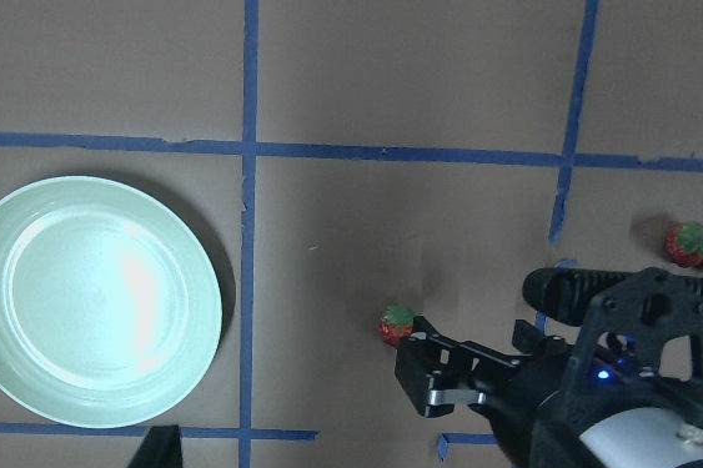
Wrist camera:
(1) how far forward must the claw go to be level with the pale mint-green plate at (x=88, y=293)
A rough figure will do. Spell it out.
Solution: two hundred ninety-two millimetres
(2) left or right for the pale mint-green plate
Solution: left
